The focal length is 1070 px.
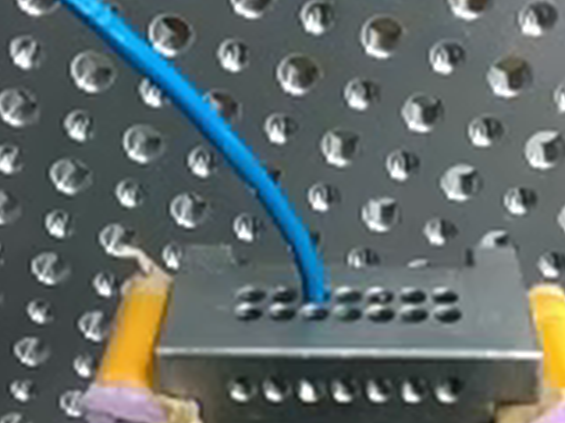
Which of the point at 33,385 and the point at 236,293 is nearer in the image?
the point at 236,293

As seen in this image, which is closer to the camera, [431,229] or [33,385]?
[431,229]

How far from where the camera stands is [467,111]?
0.229 meters

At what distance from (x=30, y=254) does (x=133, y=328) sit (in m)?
0.145

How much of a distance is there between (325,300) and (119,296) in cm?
15.5

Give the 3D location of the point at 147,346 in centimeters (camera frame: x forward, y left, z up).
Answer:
(12.2, 1.5, -1.5)

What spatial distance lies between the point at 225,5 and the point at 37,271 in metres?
0.088

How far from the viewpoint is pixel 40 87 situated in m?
0.235

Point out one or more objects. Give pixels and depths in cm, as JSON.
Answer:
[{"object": "small metal connector", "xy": [342, 339], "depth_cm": 11.3}]

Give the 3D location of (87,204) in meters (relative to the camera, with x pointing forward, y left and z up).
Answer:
(0.252, 0.046, 0.002)

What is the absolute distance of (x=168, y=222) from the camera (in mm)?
253

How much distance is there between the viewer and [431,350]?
0.112 metres

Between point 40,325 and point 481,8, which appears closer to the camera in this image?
point 481,8

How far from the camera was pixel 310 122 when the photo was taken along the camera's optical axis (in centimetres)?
23.4

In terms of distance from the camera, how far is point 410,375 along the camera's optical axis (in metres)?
0.113

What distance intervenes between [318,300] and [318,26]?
114 mm

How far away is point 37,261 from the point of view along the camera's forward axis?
0.867ft

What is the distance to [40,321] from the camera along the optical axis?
0.903 feet
